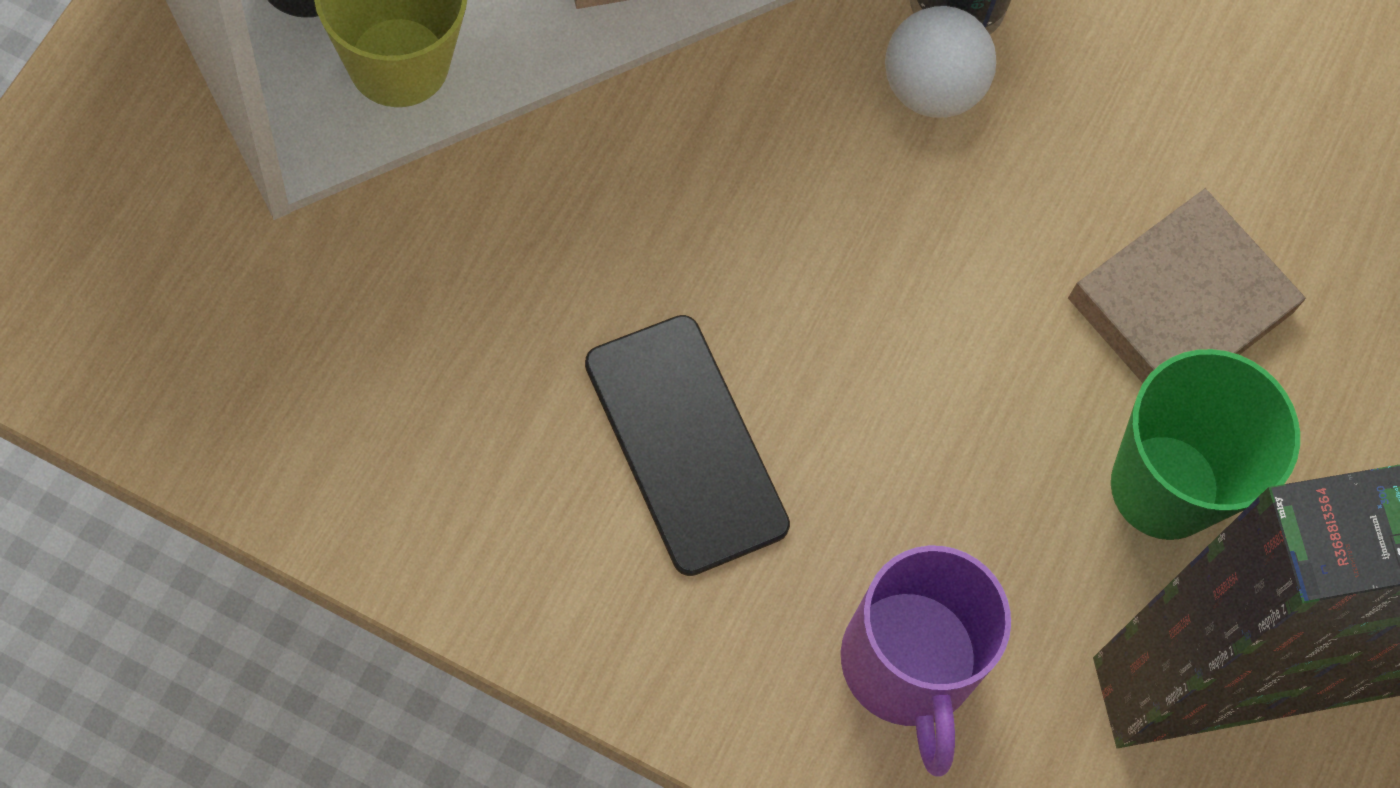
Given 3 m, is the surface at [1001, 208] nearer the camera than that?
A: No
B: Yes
B

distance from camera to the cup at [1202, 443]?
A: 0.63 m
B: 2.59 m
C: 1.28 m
C

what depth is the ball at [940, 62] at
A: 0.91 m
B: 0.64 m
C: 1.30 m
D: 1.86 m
C

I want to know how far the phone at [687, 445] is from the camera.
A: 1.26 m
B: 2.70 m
A

